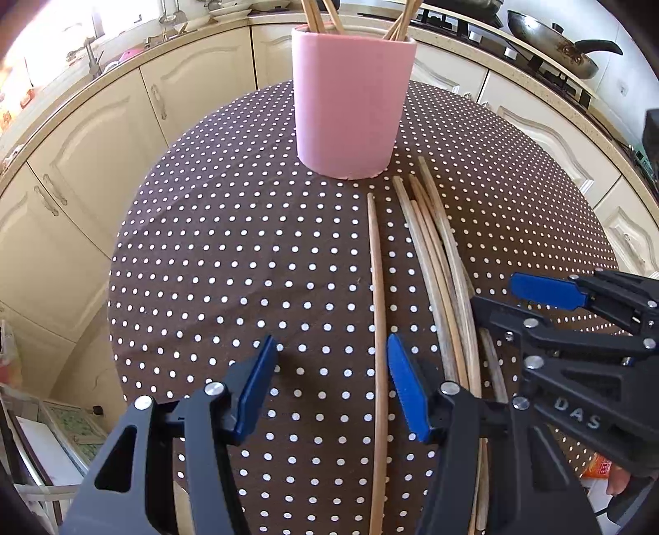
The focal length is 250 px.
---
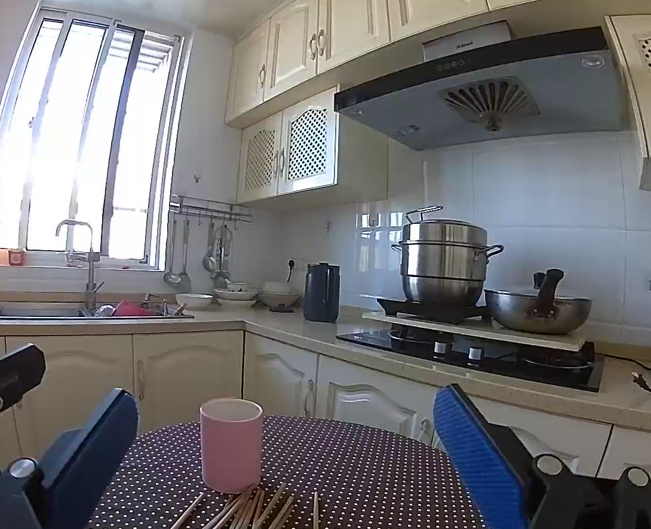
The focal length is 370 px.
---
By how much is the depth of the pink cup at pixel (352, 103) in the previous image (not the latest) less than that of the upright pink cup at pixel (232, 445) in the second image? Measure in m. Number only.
0.269
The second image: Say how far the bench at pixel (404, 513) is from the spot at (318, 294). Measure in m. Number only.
1.026
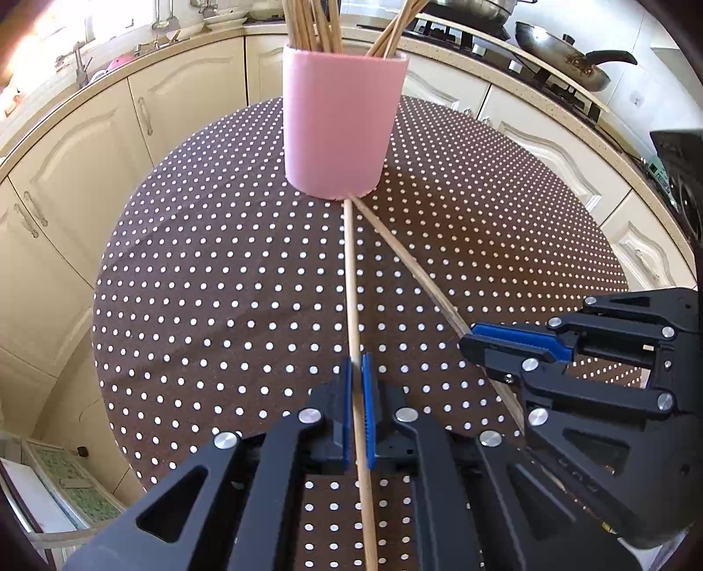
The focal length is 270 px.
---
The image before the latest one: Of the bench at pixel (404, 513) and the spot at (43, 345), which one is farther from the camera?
spot at (43, 345)
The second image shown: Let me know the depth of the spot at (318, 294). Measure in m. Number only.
1.371
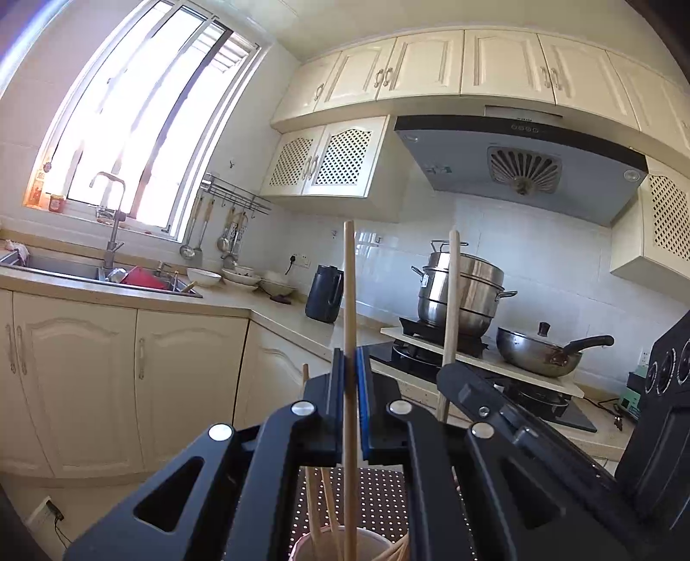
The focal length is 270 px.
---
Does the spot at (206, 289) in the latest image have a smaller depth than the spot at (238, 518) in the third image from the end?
no
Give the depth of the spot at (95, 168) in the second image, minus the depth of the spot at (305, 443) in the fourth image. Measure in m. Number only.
1.326
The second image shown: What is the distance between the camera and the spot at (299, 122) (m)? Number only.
1.491
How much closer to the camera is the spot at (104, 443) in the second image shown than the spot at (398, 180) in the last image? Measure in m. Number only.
1.048
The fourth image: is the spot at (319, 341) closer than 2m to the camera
yes
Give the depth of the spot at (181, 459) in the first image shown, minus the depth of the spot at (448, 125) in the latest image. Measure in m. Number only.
-0.561
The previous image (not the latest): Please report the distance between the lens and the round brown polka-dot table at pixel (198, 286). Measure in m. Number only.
0.143
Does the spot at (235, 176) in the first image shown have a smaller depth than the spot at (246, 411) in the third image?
no
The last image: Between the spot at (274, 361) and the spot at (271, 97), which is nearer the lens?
spot at (274, 361)
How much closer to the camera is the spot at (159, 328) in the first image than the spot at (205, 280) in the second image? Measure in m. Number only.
1.598
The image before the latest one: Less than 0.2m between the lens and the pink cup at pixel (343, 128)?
yes
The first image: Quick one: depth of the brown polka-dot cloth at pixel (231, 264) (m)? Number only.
0.144
